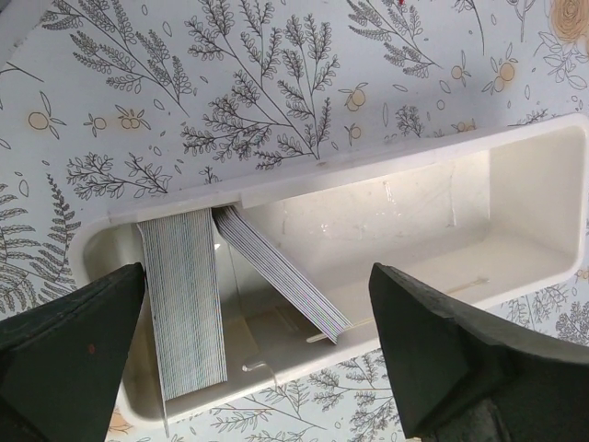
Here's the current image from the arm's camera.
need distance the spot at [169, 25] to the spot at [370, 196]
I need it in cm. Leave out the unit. 15.0
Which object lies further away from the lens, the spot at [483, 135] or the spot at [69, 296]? spot at [483, 135]
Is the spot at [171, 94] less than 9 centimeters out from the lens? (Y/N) N
